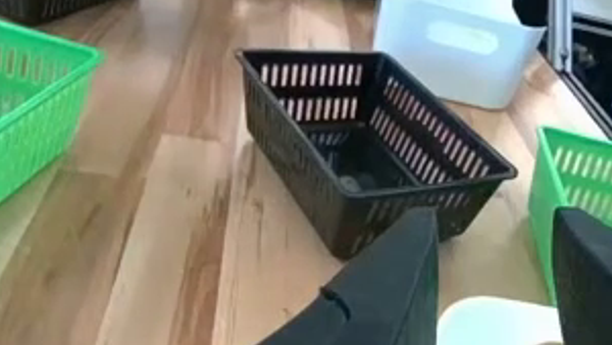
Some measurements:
Prompt: From where the camera is, is pixel (300, 207) the more distant one compared to pixel (364, 262)? Return JSON.
Response: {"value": true}

Prompt: Is the camera closer to pixel (143, 37) than to pixel (84, 172)? Return JSON.
Response: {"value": false}

Prompt: What depth would a depth sensor at the camera report for pixel (178, 41)? I need it in centimetres. Return JSON.
Response: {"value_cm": 55}

Prompt: Camera-wise, pixel (129, 284) or pixel (264, 33), which is closer? Return JSON.
Response: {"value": "pixel (129, 284)"}

